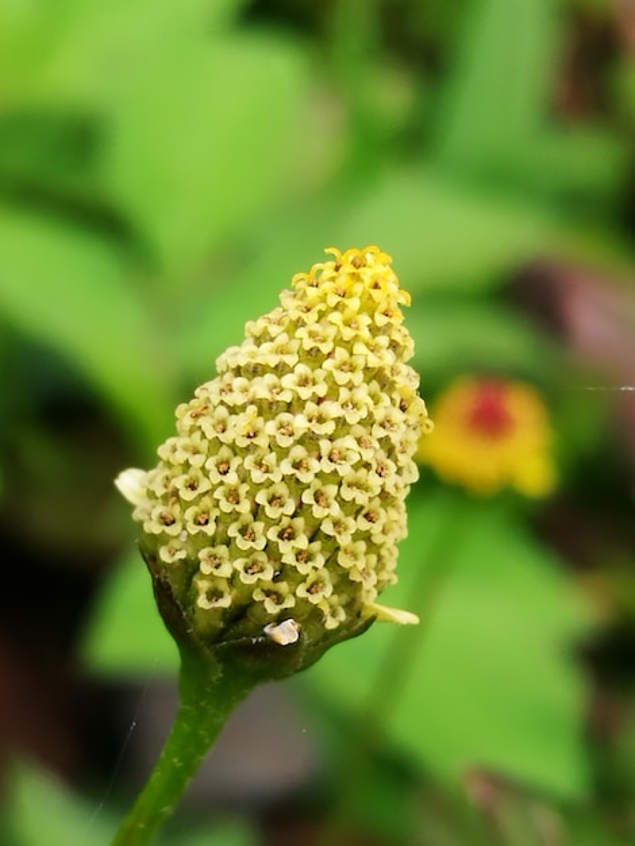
(1) what depth is the green stem at (184,743) at
a) 2.1 cm
b) 8.1 cm
c) 1.0 cm
d) 4.1 cm
Solution: b
(2) what depth is the yellow flower in background at (491,438) at
a) 1.8 cm
b) 3.4 cm
c) 6.2 cm
d) 11.6 cm
Solution: d
(3) what depth is the blurred green leaf at (477,653) at
a) 12.1 cm
b) 25.9 cm
c) 117.3 cm
d) 55.1 cm
Solution: a
(4) what depth is the red flower center at (491,411) at
a) 22.2 cm
b) 11.7 cm
c) 6.2 cm
Solution: b
(5) what depth is point (49,687) at
a) 8.9 cm
b) 12.9 cm
Solution: b
(6) what depth is point (233,543) at
a) 14.8 cm
b) 7.7 cm
Solution: b
